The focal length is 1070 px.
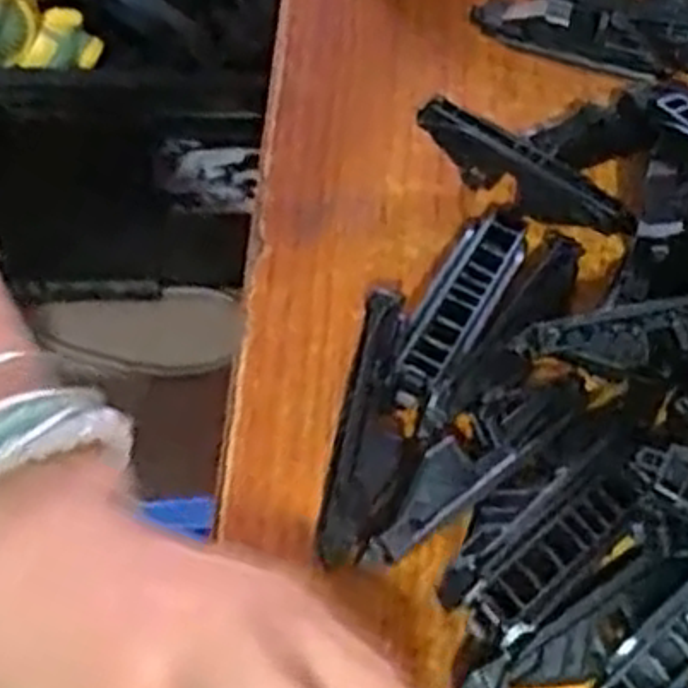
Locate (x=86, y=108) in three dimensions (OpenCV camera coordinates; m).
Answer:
(-0.183, -0.170, 0.786)

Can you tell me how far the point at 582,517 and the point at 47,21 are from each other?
0.617 m

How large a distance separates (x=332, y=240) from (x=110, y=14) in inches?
21.38

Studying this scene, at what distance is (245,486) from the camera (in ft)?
1.069

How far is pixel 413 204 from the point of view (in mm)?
369

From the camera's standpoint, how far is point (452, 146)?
361 mm

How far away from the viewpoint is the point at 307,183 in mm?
371

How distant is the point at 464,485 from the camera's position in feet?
1.011

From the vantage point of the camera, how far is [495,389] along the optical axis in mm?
320

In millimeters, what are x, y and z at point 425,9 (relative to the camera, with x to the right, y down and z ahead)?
(31, -134, 416)

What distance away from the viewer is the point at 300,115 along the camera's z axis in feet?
1.261

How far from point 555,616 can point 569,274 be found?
10.7 cm

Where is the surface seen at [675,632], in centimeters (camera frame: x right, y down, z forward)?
(8.8, 7.6, 29.1)

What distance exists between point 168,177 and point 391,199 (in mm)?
529

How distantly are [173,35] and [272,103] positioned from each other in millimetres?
471

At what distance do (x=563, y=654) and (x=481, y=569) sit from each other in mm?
30

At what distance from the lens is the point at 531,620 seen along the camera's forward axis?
28.8 centimetres

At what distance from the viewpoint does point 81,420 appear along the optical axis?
0.306 metres
